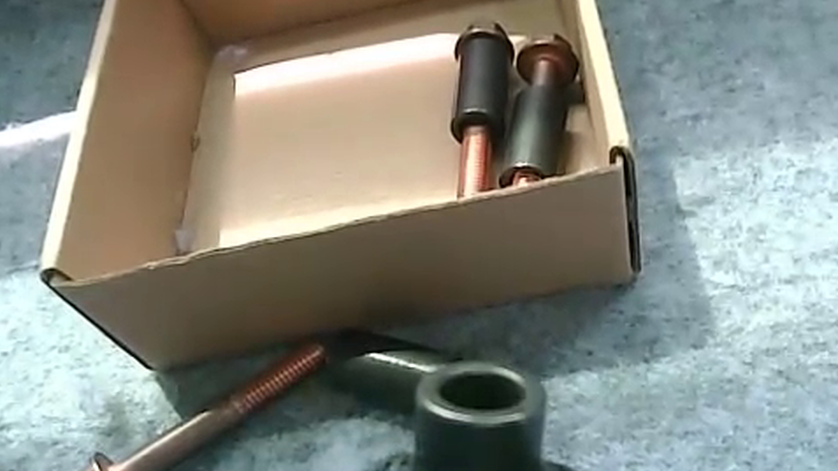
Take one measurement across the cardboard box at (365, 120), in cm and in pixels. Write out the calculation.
True size ≈ 15.2 cm
Edge pixels: (67, 150), (618, 96)
Size in pixels = √((618 − 67)² + (150 − 96)²) = 554 px
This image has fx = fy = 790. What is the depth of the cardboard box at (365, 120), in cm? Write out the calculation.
Distance from the camera = focal length × true size / size in pixels = 790 × 15.2 / 554 = 21.7 cm
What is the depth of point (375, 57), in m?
0.30
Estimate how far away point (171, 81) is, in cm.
28.1
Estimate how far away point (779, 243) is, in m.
0.23
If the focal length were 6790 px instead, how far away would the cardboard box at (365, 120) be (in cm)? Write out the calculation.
Distance from the camera = focal length × true size / size in pixels = 6790 × 15.2 / 554 = 186.3 cm
